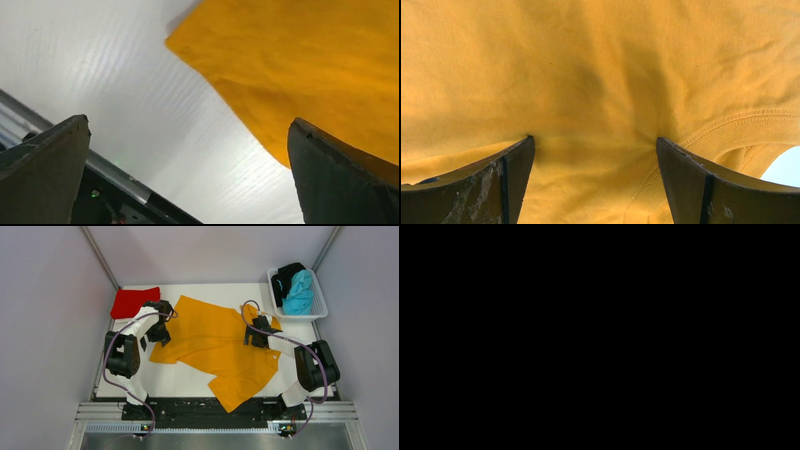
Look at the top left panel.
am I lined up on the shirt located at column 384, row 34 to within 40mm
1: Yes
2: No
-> 2
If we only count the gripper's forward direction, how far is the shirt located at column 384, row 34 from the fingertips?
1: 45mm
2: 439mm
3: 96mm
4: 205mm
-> 1
